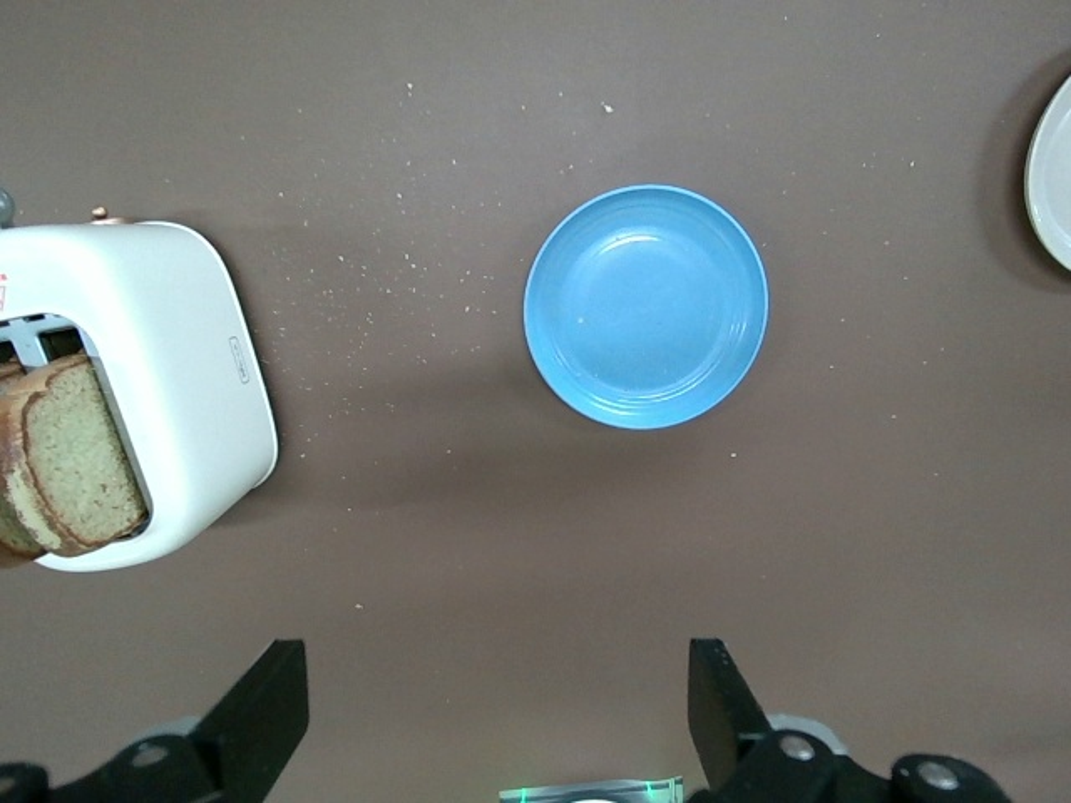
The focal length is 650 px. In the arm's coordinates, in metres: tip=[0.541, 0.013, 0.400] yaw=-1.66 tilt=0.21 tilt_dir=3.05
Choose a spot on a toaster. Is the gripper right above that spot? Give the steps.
Toaster: at (136, 293)
Going straight down, the gripper lands at: (527, 343)
Error right in the image ≈ -0.239 m
Error up in the image ≈ 0.065 m
Image right, in the arm's axes = (cos(yaw), sin(yaw)) = (cos(-1.66), sin(-1.66)) = (-0.089, -0.996)
Image up, in the arm's axes = (-sin(yaw), cos(yaw)) = (0.996, -0.089)
Move = error right × image right + error up × image up = -0.239 × (-0.089, -0.996) + 0.065 × (0.996, -0.089) = (0.086, 0.232) m
New position = tip + move = (0.541, 0.013) + (0.086, 0.232) = (0.627, 0.245) m
Distance to move = √(0.086² + 0.232²) = 0.247 m
Lined up (within 0.02 m)? 0.247 ≥ 0.02, so no
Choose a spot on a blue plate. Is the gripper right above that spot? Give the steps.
Blue plate: at (645, 296)
Going straight down, the gripper lands at: (527, 343)
Error right in the image ≈ 0.099 m
Error up in the image ≈ 0.038 m
Image right, in the arm's axes = (cos(yaw), sin(yaw)) = (cos(-1.66), sin(-1.66)) = (-0.089, -0.996)
Image up, in the arm's axes = (-sin(yaw), cos(yaw)) = (0.996, -0.089)
Move = error right × image right + error up × image up = 0.099 × (-0.089, -0.996) + 0.038 × (0.996, -0.089) = (0.029, -0.102) m
New position = tip + move = (0.541, 0.013) + (0.029, -0.102) = (0.570, -0.089) m
Distance to move = √(0.029² + (-0.102)²) = 0.106 m
Lined up (within 0.02 m)? 0.106 ≥ 0.02, so no
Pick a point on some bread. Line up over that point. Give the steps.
Bread: at (72, 501)
Going straight down, the gripper lands at: (527, 343)
Error right in the image ≈ -0.252 m
Error up in the image ≈ -0.041 m
Image right, in the arm's axes = (cos(yaw), sin(yaw)) = (cos(-1.66), sin(-1.66)) = (-0.089, -0.996)
Image up, in the arm's axes = (-sin(yaw), cos(yaw)) = (0.996, -0.089)
Move = error right × image right + error up × image up = -0.252 × (-0.089, -0.996) + (-0.041) × (0.996, -0.089) = (-0.018, 0.255) m
New position = tip + move = (0.541, 0.013) + (-0.018, 0.255) = (0.523, 0.268) m
Distance to move = √((-0.018)² + 0.255²) = 0.256 m
Lined up already (within 0.02 m)? 0.256 ≥ 0.02, so no
